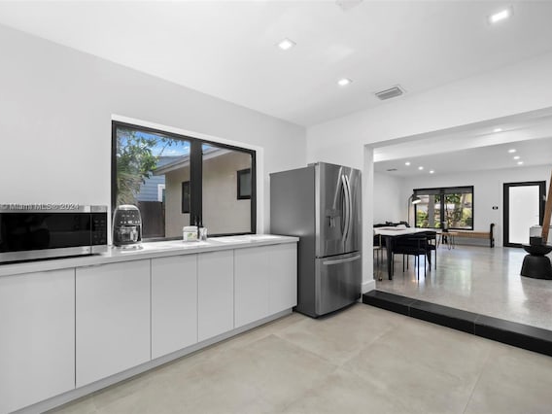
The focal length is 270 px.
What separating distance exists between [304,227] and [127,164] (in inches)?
82.7

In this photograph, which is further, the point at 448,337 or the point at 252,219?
the point at 252,219

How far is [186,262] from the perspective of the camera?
2295mm

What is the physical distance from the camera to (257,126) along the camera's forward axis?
3722 mm

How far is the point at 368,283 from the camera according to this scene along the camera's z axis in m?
3.91

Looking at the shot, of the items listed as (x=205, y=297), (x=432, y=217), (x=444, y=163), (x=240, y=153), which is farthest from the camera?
(x=432, y=217)

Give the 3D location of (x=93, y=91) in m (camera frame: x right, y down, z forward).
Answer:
(-1.61, -1.02, 2.29)

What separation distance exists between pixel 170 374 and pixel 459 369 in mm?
2305

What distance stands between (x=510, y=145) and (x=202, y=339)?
700 centimetres

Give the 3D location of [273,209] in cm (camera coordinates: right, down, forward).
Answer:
(-4, 3, 377)

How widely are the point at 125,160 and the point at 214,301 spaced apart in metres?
1.66

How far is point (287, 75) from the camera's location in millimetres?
2781

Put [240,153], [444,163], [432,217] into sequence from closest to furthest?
1. [240,153]
2. [444,163]
3. [432,217]

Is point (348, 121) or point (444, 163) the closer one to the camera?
point (348, 121)

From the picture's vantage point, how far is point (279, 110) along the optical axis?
3706mm

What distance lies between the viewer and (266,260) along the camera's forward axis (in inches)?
118

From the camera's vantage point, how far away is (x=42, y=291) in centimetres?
160

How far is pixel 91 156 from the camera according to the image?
7.42 ft

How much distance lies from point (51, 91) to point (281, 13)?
1.91 meters

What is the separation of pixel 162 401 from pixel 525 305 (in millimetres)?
4201

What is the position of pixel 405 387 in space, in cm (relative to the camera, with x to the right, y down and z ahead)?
(94, 131, 198)

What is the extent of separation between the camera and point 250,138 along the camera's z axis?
3633 millimetres

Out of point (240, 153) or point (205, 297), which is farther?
point (240, 153)
